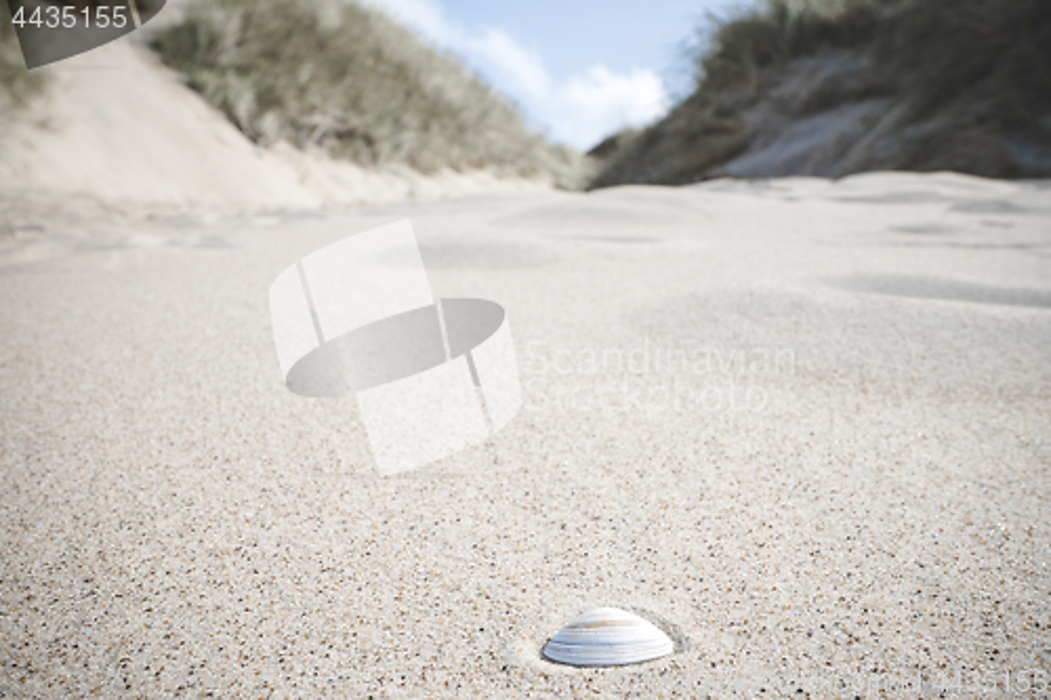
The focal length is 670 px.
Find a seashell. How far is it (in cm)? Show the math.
Location: (608, 640)
Edges: (545, 646), (667, 637)
Apparent span = √((667 − 545)² + (646 − 637)²) = 122 px
Real span ≈ 4.2 cm
Distance from the camera = focal length × real span / apparent span = 670 × 4.2 / 122 = 23.1 cm
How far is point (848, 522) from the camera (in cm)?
28.5
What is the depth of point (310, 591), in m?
0.254
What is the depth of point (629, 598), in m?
0.252
